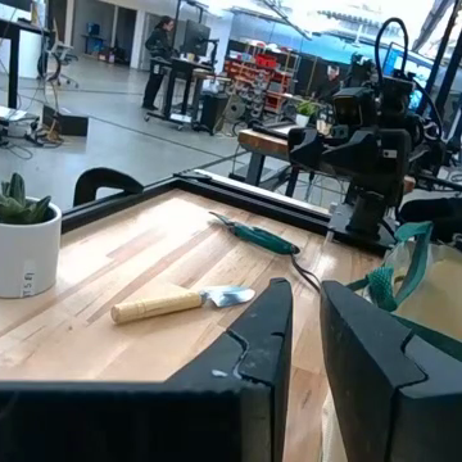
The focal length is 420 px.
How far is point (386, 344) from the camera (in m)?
0.070
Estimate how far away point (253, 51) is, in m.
4.644
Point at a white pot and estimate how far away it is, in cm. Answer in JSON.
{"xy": [12, 249], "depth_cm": 37.7}
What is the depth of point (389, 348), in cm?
6.9
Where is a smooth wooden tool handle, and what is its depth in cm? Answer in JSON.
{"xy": [152, 307], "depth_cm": 40.8}
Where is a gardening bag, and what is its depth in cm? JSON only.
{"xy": [460, 288], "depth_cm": 35.7}
